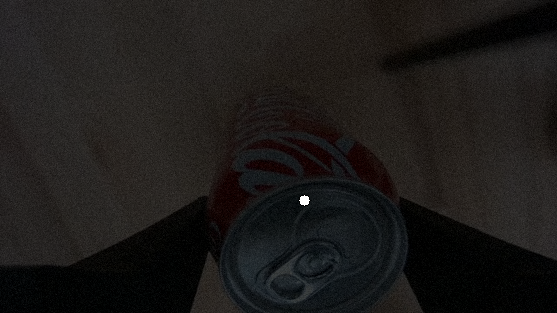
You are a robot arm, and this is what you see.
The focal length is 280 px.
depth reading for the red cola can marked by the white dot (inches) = 3
